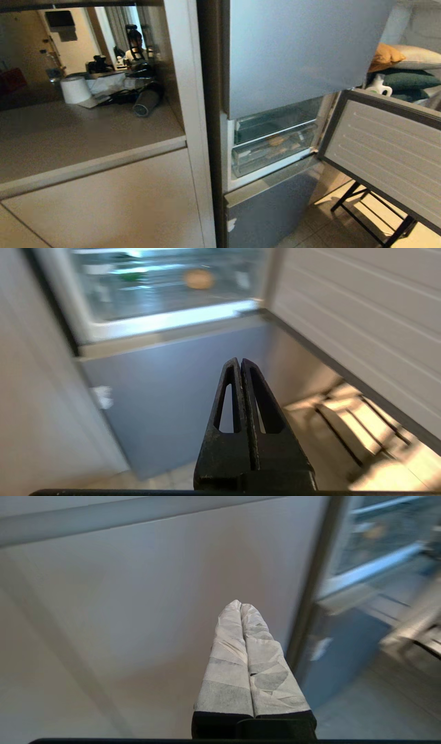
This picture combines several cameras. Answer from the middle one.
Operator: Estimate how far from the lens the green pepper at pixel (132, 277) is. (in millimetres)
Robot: 548
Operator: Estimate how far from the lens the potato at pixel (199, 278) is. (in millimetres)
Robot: 626
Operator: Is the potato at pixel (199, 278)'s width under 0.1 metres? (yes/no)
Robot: yes
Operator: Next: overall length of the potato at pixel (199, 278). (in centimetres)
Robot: 8.7
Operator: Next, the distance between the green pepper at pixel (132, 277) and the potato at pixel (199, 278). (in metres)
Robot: 0.176
